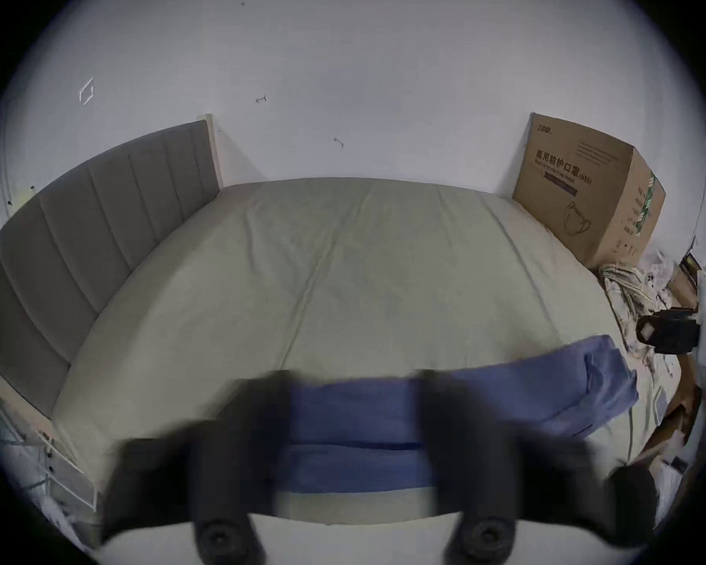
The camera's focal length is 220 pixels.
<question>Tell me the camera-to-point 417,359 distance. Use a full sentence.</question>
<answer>The depth of point 417,359 is 0.289 m.</answer>
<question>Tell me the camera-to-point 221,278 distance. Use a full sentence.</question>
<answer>The depth of point 221,278 is 0.401 m.</answer>
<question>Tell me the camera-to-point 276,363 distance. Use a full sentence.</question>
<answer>The depth of point 276,363 is 0.279 m.</answer>
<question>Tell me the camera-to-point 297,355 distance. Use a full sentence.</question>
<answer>The depth of point 297,355 is 0.291 m.</answer>
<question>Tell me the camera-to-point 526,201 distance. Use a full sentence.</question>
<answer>The depth of point 526,201 is 0.829 m.</answer>
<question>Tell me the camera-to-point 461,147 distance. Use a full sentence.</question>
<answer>The depth of point 461,147 is 0.809 m.</answer>
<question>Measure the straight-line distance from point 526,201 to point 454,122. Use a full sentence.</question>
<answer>The vector from point 526,201 to point 454,122 has a length of 0.517 m.</answer>
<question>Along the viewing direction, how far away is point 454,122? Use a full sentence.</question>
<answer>Along the camera's viewing axis, point 454,122 is 0.735 m out.</answer>
